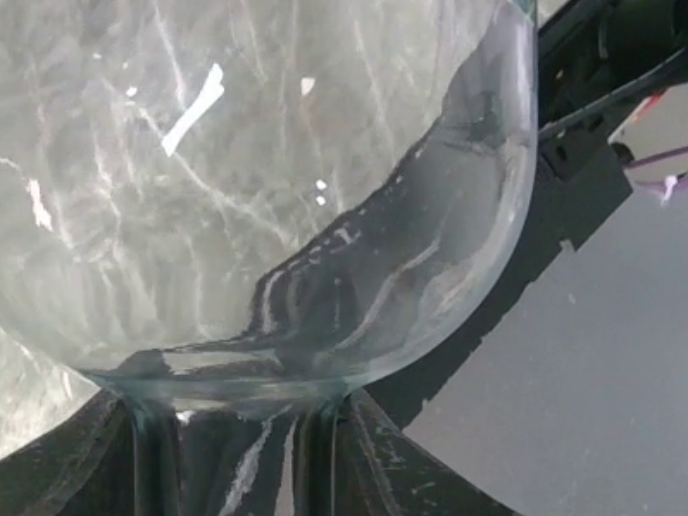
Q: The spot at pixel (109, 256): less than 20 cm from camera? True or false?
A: True.
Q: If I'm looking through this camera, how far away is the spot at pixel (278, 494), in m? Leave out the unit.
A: 0.101
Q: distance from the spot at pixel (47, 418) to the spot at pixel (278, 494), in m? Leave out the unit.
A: 0.291
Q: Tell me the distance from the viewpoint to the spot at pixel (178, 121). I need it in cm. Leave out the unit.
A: 7.5
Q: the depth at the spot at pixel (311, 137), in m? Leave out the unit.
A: 0.078
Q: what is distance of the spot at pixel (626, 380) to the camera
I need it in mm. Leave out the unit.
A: 533
